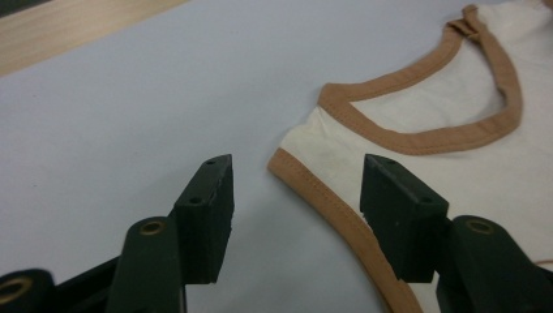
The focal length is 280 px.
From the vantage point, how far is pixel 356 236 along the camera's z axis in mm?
124

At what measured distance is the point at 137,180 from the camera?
0.460 ft

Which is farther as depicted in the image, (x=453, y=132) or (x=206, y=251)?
(x=453, y=132)

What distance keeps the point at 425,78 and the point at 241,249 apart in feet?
0.468

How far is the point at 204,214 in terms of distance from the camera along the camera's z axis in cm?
7.0

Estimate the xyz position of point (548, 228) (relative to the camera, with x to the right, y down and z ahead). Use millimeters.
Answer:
(122, 32, 126)

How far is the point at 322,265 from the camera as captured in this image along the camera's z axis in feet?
0.398

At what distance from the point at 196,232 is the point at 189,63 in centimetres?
13.5

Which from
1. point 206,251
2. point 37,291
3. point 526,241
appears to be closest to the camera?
point 37,291

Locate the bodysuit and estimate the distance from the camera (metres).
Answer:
[455,170], 0.140 metres

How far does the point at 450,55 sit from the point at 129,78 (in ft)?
0.650

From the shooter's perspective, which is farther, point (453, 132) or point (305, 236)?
point (453, 132)

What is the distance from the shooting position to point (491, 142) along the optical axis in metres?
0.147

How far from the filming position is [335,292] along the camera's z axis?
116 millimetres

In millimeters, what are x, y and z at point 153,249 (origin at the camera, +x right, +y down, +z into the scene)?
(-26, 20, 60)

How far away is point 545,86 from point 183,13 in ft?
0.765

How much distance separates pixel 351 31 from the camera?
187 mm

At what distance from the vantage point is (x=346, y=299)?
115 millimetres
